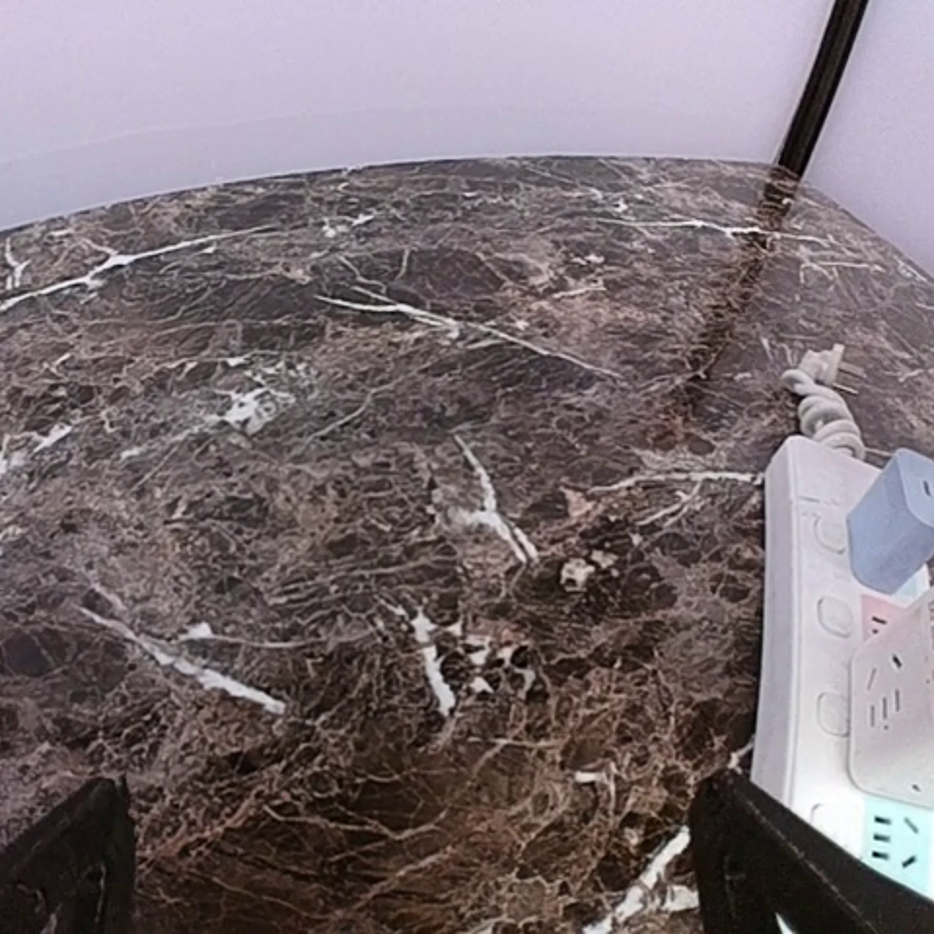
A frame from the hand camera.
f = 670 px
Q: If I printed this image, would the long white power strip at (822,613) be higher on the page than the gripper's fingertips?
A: yes
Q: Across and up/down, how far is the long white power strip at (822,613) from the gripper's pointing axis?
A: 6.1 inches right / 2.0 inches down
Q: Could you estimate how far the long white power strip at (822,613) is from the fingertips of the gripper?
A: about 7.8 inches
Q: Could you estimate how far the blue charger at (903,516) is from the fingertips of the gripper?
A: about 8.5 inches
